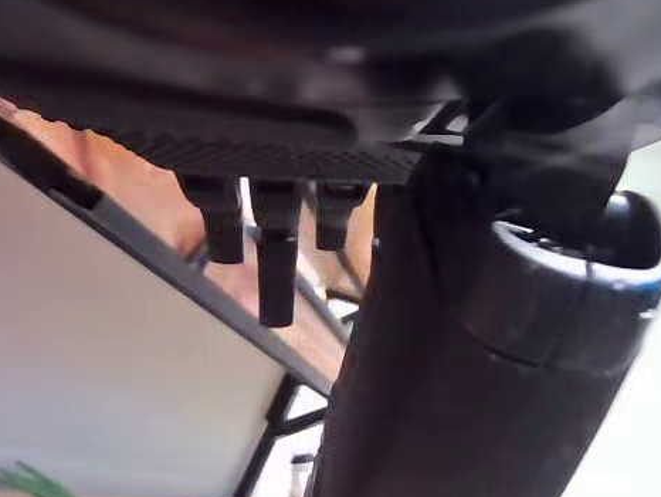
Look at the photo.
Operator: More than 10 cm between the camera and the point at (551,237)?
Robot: no
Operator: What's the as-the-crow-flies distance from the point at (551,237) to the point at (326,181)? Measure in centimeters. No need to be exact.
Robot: ~5 cm
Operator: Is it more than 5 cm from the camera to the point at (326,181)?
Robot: yes
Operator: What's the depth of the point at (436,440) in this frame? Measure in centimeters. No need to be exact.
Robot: ~7 cm
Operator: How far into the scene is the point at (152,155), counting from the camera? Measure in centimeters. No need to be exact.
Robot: ~8 cm
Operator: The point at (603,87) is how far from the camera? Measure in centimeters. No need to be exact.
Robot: ~5 cm
